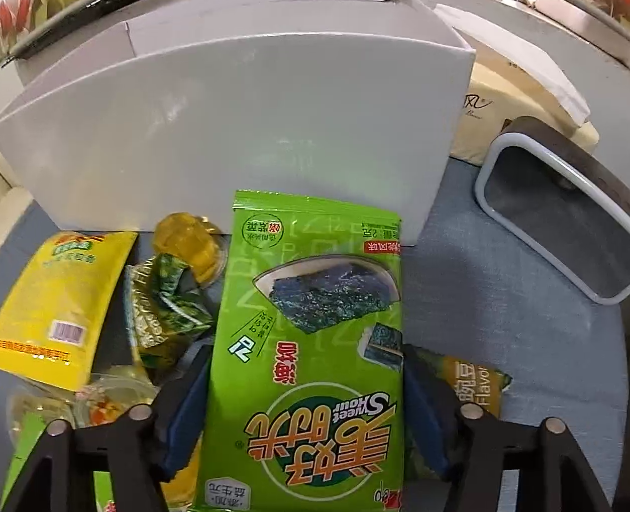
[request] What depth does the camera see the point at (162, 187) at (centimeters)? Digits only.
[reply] 15.3
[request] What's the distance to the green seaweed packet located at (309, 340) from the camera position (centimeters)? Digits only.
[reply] 10.5
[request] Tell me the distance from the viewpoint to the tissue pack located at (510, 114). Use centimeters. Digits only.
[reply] 17.1
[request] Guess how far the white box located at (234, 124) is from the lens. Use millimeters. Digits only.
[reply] 118
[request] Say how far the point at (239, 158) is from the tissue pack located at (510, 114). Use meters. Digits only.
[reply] 0.186
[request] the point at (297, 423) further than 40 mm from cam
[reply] Yes
